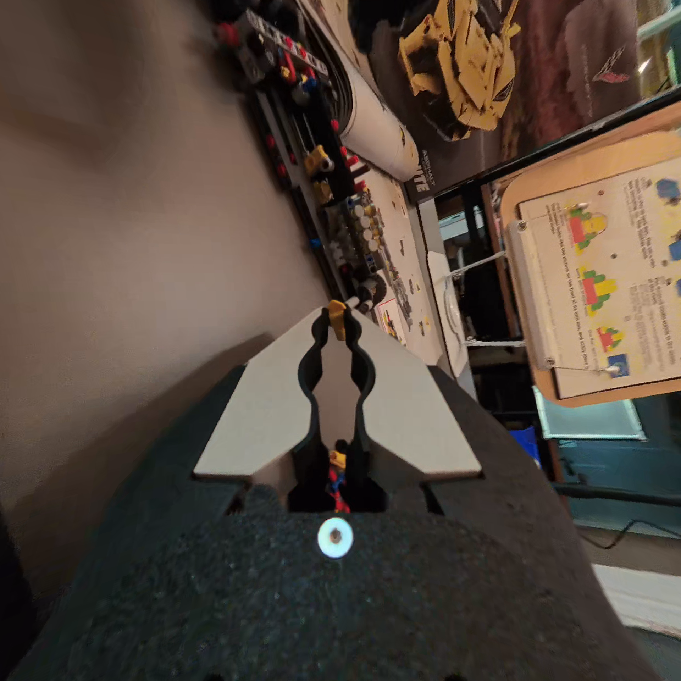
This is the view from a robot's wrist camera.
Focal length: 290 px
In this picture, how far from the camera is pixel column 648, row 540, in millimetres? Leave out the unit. 3279
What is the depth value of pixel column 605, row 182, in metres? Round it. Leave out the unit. 0.38
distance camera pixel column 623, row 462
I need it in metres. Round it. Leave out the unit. 3.22
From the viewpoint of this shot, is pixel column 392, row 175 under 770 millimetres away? yes
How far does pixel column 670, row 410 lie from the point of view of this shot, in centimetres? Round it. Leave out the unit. 298
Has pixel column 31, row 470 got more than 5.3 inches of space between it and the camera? no
